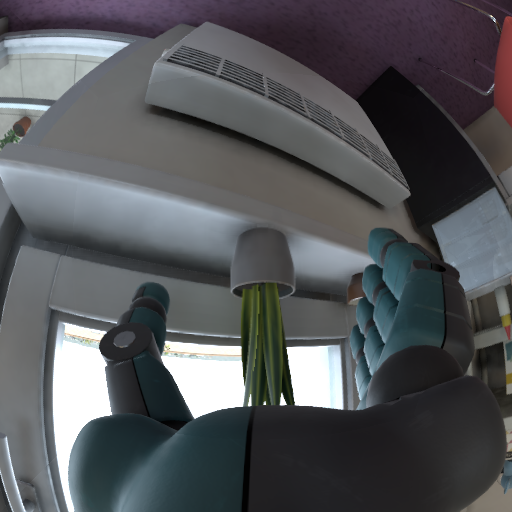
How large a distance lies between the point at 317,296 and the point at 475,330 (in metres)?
1.043

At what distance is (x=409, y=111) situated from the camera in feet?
2.113

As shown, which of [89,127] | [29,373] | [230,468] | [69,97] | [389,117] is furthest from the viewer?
[389,117]

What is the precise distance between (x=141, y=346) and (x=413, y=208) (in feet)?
2.627

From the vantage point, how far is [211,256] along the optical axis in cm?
33.2

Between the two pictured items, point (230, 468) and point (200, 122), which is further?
point (200, 122)

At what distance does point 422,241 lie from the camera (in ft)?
2.132

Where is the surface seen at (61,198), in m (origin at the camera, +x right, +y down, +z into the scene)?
(-0.218, -0.064, 0.193)

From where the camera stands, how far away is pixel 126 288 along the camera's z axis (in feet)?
0.887

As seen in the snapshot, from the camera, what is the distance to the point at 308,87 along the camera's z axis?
43.8 cm

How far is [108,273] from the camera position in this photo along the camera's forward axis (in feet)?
0.869

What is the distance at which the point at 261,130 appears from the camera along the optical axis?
13.51 inches

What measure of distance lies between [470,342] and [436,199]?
739 millimetres

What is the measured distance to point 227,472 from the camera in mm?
19

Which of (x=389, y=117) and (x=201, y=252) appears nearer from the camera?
(x=201, y=252)

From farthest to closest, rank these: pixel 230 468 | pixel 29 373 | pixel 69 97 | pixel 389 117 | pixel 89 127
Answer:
pixel 389 117
pixel 69 97
pixel 89 127
pixel 29 373
pixel 230 468

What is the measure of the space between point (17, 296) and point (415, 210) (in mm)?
948

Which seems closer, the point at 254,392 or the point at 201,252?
the point at 254,392

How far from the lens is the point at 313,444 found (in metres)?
0.022

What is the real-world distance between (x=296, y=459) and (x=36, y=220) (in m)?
0.377

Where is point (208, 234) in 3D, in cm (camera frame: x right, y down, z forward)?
(-5.7, -2.6, 27.7)

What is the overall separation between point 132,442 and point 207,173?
1.038 ft

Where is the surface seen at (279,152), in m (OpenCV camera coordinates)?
(0.045, -0.197, 0.414)
